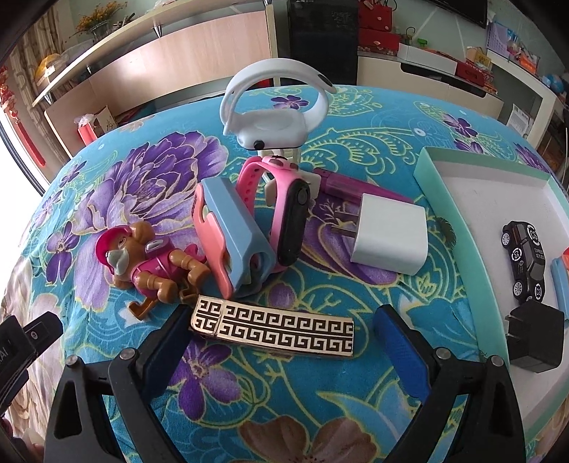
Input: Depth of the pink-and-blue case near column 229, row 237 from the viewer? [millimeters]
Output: 102
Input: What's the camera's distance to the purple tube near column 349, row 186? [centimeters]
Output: 15.5
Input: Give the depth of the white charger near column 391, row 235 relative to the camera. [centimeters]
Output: 11.0
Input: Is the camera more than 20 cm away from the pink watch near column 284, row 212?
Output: no
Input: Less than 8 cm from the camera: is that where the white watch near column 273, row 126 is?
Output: no
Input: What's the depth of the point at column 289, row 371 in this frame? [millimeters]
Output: 94
